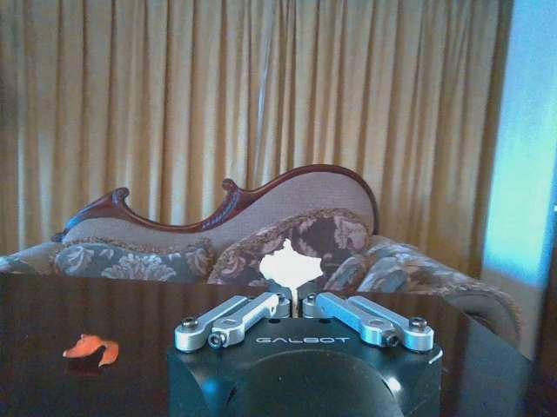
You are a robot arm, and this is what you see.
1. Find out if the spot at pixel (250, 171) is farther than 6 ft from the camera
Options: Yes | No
Yes
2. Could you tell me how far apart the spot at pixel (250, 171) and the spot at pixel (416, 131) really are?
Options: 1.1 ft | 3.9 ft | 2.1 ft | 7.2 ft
3.9 ft
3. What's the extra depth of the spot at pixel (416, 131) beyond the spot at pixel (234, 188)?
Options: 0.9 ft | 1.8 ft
1.8 ft
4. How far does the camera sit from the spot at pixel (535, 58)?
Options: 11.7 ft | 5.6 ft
5.6 ft
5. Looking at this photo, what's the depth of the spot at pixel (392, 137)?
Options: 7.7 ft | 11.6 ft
7.7 ft
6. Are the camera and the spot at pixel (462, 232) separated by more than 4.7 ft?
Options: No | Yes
Yes
